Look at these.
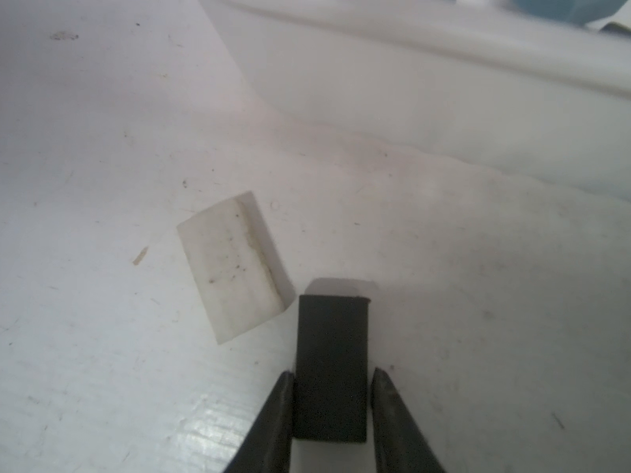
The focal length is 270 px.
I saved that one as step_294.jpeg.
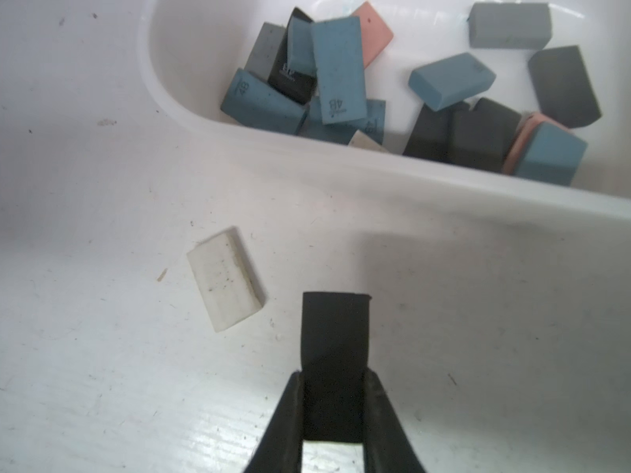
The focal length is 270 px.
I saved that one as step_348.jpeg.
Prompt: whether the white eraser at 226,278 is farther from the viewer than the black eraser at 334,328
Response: Yes

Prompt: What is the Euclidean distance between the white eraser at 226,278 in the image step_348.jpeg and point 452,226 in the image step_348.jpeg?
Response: 5.1 inches

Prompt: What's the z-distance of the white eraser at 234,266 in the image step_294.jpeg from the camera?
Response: 3.8 inches

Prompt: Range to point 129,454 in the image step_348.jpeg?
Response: 5.8 inches

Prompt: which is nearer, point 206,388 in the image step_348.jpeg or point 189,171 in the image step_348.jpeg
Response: Point 206,388 in the image step_348.jpeg

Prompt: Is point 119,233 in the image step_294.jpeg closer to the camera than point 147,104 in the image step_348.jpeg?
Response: Yes

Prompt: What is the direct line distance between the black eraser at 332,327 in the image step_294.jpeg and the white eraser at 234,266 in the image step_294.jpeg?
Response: 1.6 inches

